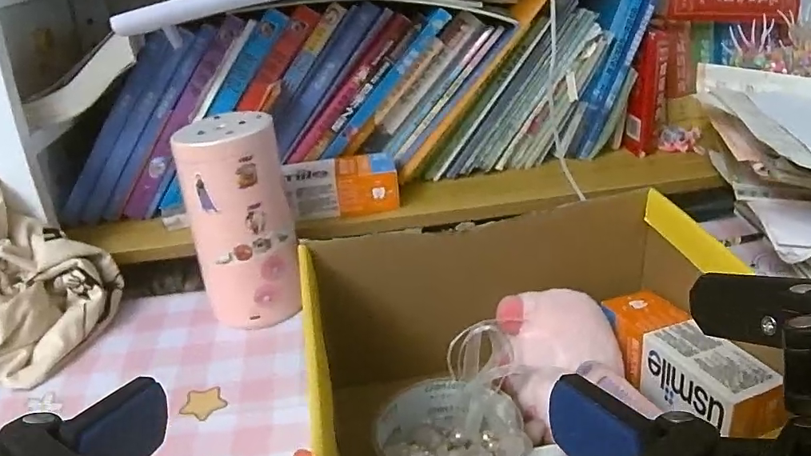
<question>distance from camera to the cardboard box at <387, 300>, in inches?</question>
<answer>15.0</answer>
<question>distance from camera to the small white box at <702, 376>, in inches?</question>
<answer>10.7</answer>
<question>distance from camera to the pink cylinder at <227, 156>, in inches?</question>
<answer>16.9</answer>
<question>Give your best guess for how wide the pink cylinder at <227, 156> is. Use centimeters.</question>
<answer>8.0</answer>
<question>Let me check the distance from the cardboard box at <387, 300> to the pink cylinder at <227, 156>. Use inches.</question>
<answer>6.3</answer>
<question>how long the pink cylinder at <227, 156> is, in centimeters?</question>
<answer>17.5</answer>
